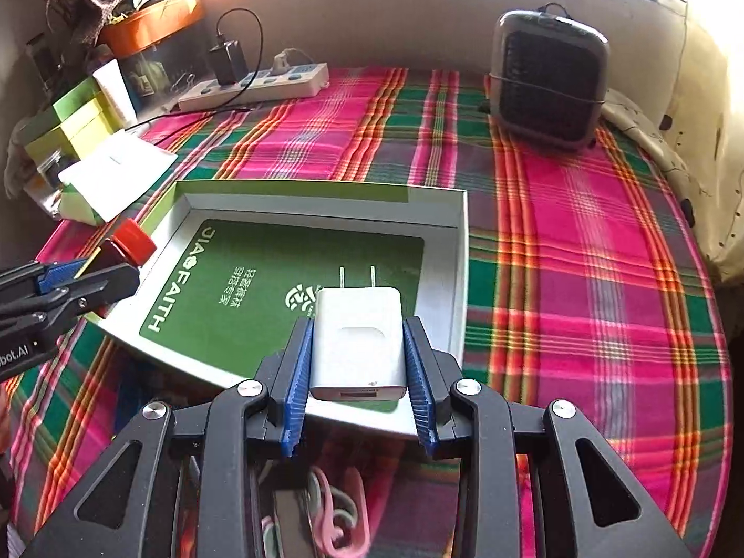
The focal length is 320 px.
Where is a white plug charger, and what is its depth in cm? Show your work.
Position in the image: (358, 345)
Endpoints: (313, 334), (402, 334)
Size in the image = 402 - 313 = 89 px
Physical size ≈ 3.1 cm
Distance = focal length * physical size / size in the image = 320 * 3.1 / 89 = 11.1 cm
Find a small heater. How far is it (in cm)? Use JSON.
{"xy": [549, 79], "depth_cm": 23.1}
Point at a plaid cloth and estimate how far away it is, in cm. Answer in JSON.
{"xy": [593, 260], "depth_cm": 18.9}
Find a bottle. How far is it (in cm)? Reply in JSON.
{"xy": [128, 242], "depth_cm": 15.1}
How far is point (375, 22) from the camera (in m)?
0.44
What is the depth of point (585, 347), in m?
0.15
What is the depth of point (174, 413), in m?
0.07
